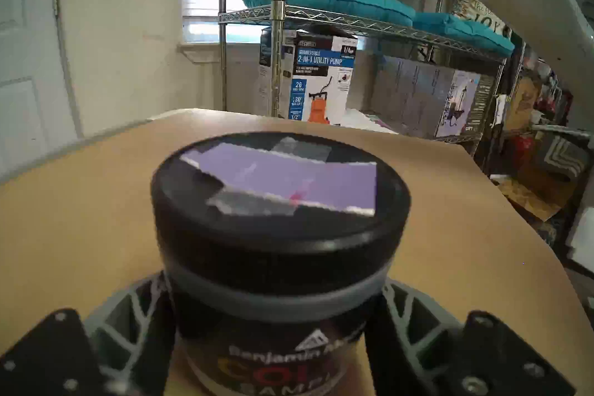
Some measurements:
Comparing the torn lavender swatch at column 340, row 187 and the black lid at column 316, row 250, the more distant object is the torn lavender swatch.
